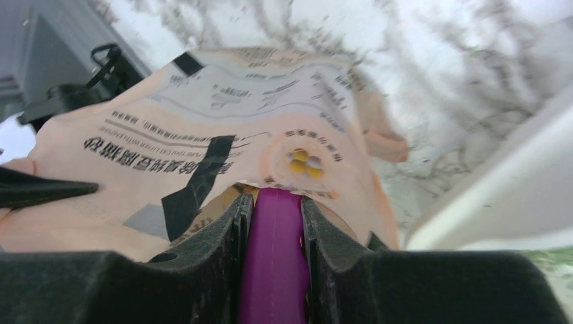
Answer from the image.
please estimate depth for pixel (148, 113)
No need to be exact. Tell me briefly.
In camera coordinates, pixel (148, 113) has a depth of 208mm.

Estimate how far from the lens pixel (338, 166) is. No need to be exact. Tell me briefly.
The z-distance from the camera to pixel (338, 166) is 157mm.

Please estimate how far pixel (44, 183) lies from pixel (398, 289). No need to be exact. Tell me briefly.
Taking depth into account, pixel (44, 183) and pixel (398, 289) are 202mm apart.

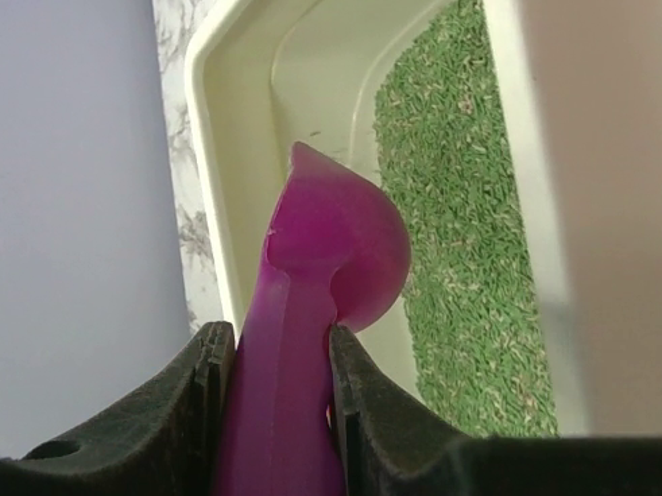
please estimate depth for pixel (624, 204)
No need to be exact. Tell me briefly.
In camera coordinates, pixel (624, 204) has a depth of 147mm.

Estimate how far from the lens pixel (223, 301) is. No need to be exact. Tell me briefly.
The z-distance from the camera to pixel (223, 301) is 332mm.

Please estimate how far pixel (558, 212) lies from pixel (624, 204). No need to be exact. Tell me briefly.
Taking depth into account, pixel (558, 212) and pixel (624, 204) are 20mm apart.

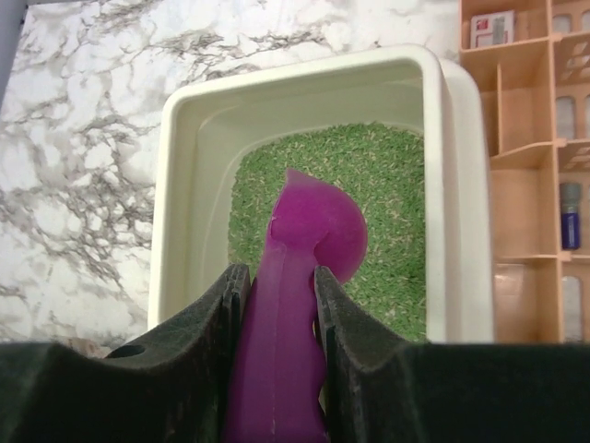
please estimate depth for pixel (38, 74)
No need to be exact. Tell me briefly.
In camera coordinates, pixel (38, 74) has a depth of 665mm.

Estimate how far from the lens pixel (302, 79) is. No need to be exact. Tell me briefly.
The z-distance from the camera to pixel (302, 79) is 322mm.

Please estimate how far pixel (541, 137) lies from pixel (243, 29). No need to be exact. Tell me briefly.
Taking depth into account, pixel (541, 137) and pixel (243, 29) are 374mm apart.

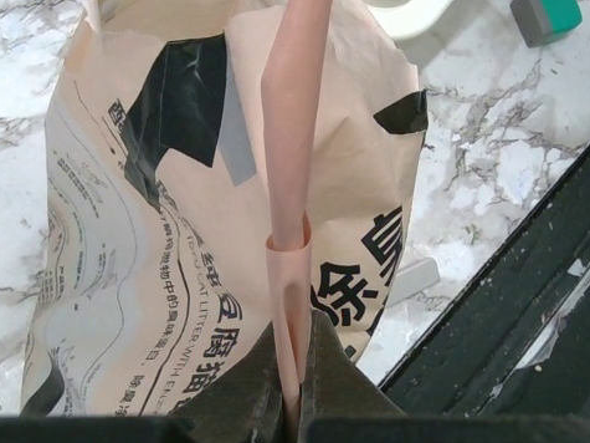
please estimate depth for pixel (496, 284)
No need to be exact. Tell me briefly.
In camera coordinates, pixel (496, 284) has a depth of 396mm.

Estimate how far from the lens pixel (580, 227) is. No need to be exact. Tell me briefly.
The z-distance from the camera to pixel (580, 227) is 426mm.

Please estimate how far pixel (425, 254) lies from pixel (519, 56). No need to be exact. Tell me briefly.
Taking depth into account, pixel (425, 254) and pixel (519, 56) are 200mm apart.

